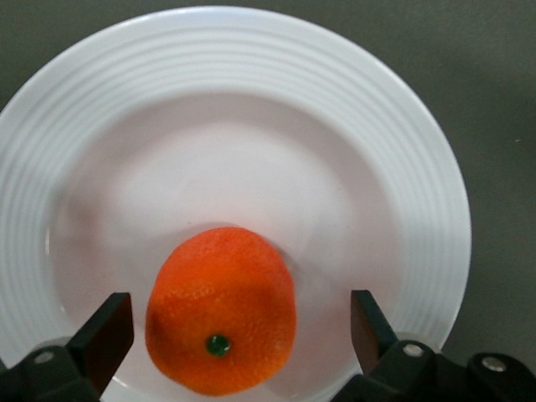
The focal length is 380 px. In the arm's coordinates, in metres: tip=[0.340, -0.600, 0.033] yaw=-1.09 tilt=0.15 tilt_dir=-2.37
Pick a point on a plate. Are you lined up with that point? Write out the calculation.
Plate: pixel (215, 83)
Spot straight below the gripper: (243, 315)
Offset right in the picture ≈ -0.008 m
Offset up in the picture ≈ 0.100 m
Picture right, in the arm's axes = (cos(yaw), sin(yaw)) = (cos(-1.09), sin(-1.09)) = (0.462, -0.887)
Picture up, in the arm's axes = (-sin(yaw), cos(yaw)) = (0.887, 0.462)
Move = offset right × picture right + offset up × picture up = -0.008 × (0.462, -0.887) + 0.100 × (0.887, 0.462) = (0.085, 0.053) m
Target = tip + move = (0.340, -0.600) + (0.085, 0.053) = (0.425, -0.547) m
Distance to move = √(0.085² + 0.053²) = 0.100 m
Lined up (within 0.02 m)? 0.100 ≥ 0.02, so no
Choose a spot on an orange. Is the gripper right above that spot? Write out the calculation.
Orange: pixel (221, 310)
Spot straight below the gripper: (243, 315)
Offset right in the picture ≈ -0.006 m
Offset up in the picture ≈ 0.018 m
Picture right, in the arm's axes = (cos(yaw), sin(yaw)) = (cos(-1.09), sin(-1.09)) = (0.462, -0.887)
Picture up, in the arm's axes = (-sin(yaw), cos(yaw)) = (0.887, 0.462)
Move = offset right × picture right + offset up × picture up = -0.006 × (0.462, -0.887) + 0.018 × (0.887, 0.462) = (0.013, 0.014) m
Target = tip + move = (0.340, -0.600) + (0.013, 0.014) = (0.353, -0.586) m
Distance to move = √(0.013² + 0.014²) = 0.019 m
Lined up (within 0.02 m)? 0.019 < 0.02, so yes
